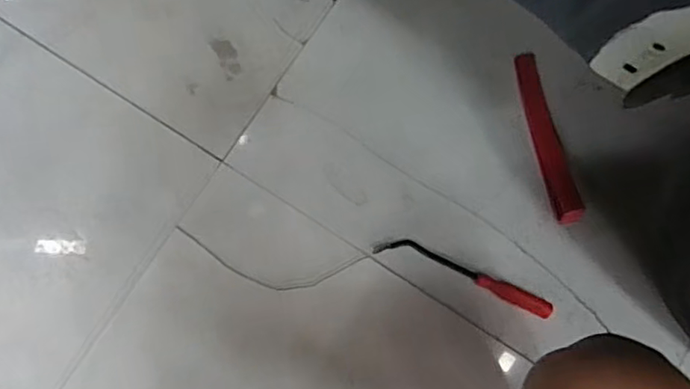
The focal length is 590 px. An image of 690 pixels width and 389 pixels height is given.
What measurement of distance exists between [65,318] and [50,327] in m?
0.020

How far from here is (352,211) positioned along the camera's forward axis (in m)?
0.743

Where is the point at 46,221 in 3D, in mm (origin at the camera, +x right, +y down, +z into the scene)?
(-369, 34, 729)

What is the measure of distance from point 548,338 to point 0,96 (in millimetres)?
746

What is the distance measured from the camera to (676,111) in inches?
19.38

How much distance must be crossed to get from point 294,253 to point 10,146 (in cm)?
38.4

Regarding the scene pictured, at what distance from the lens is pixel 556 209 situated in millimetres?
727

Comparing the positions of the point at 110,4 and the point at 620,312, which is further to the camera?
the point at 110,4

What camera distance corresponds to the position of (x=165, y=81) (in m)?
0.768

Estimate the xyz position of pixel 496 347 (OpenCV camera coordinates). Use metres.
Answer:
(0.182, 0.184, 0.710)

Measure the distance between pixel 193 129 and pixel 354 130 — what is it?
0.207 metres

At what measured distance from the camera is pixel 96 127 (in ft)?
2.473

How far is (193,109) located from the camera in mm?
761

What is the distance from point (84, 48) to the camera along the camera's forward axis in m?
0.771

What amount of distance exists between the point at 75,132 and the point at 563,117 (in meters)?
0.622

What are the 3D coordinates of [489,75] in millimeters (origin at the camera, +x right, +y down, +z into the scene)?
(189, -155, 768)

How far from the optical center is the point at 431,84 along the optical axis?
2.552ft

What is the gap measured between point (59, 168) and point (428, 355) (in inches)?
20.27

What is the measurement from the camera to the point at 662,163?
0.519 m
